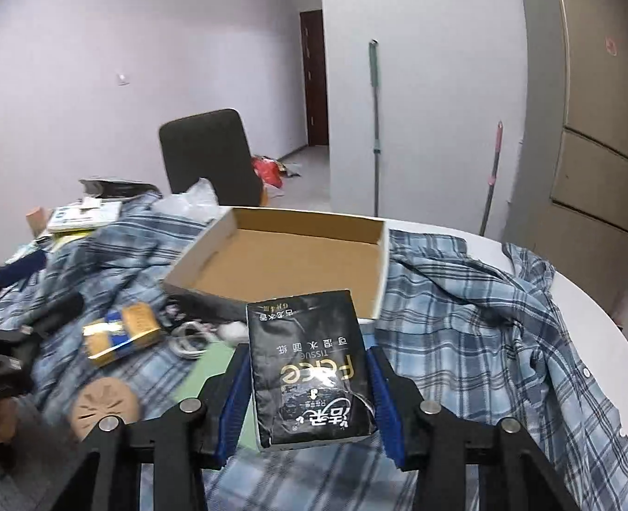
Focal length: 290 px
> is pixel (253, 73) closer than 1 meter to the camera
No.
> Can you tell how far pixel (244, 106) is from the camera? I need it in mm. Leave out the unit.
2576
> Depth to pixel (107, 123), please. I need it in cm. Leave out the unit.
129
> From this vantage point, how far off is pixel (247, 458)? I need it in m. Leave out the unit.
0.17
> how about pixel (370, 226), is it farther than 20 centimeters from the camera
Yes.
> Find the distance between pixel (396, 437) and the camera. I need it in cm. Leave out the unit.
7
